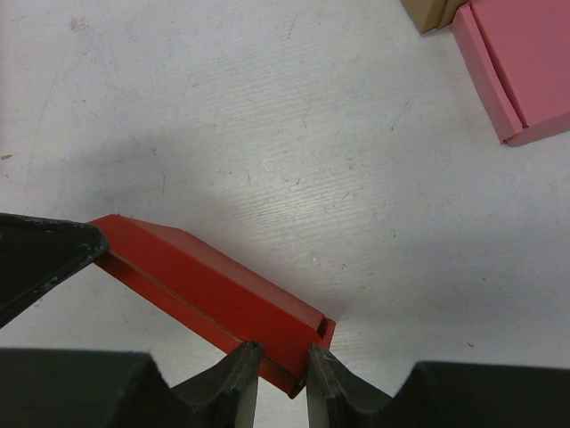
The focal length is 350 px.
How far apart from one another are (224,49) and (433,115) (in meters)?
0.147

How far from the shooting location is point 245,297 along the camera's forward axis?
0.163 meters

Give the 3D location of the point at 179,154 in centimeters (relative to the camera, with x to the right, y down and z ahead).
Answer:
(-7.3, -4.1, 24.8)

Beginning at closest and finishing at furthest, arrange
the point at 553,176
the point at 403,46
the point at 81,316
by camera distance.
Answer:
the point at 553,176 < the point at 403,46 < the point at 81,316

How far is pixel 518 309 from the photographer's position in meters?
0.195

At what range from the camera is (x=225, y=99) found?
24.2cm

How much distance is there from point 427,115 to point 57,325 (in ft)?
0.992

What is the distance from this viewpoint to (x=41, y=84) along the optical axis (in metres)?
0.280

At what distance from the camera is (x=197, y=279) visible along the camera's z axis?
0.548 feet

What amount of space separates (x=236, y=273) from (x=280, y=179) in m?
0.071

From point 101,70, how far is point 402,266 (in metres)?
0.260

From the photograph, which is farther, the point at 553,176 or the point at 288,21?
the point at 288,21

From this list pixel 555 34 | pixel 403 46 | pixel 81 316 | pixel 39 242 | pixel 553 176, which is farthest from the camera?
pixel 81 316

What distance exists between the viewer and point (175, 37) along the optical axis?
0.253 m

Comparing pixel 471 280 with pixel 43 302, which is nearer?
pixel 471 280

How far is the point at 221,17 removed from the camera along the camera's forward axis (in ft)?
0.807

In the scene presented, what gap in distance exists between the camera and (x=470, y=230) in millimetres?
203

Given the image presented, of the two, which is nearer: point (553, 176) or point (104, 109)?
point (553, 176)

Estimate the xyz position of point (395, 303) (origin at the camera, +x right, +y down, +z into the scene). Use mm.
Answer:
(68, 55, 210)

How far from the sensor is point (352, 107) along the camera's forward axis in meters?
0.222

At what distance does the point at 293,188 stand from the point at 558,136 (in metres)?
0.154

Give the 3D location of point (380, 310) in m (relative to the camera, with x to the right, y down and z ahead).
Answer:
(0.059, 0.059, 0.212)
